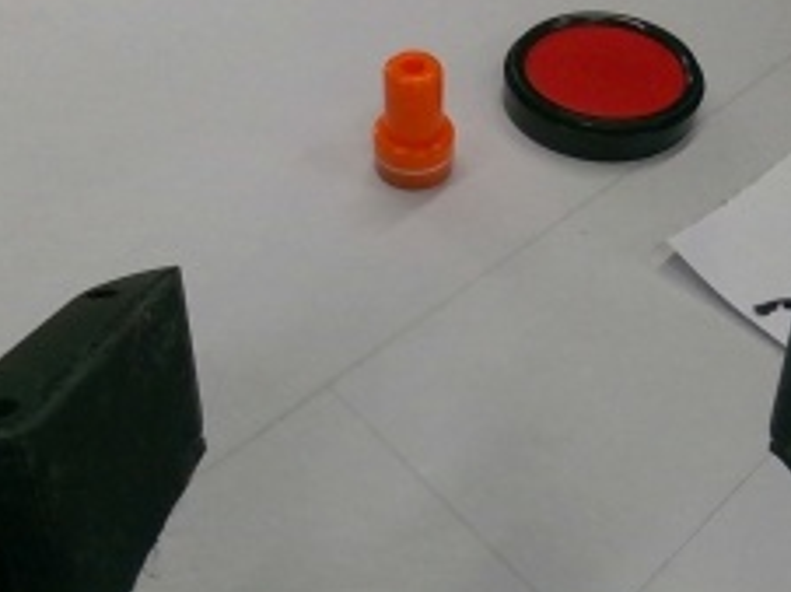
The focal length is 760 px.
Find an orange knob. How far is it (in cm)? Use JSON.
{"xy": [414, 127], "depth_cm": 23.0}
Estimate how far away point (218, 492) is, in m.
0.182
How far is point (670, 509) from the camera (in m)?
0.183
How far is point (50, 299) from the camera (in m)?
0.212
